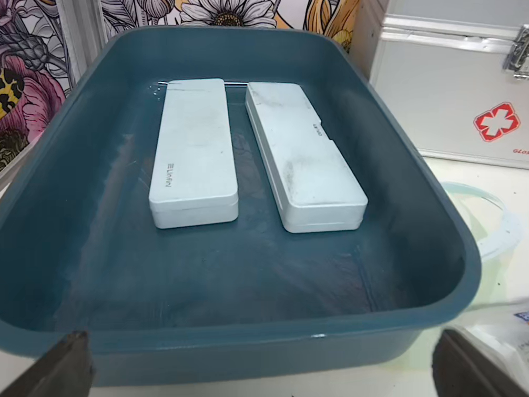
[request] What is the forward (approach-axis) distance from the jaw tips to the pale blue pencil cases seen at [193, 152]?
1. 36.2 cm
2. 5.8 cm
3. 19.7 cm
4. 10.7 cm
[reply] 3
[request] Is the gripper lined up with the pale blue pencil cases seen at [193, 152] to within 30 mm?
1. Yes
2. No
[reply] 2
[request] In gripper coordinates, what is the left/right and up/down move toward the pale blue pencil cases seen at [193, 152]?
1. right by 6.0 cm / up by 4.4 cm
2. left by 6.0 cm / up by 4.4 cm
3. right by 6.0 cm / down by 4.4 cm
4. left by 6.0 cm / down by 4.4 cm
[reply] 4
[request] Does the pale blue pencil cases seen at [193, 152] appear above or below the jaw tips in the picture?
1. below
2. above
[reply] 2
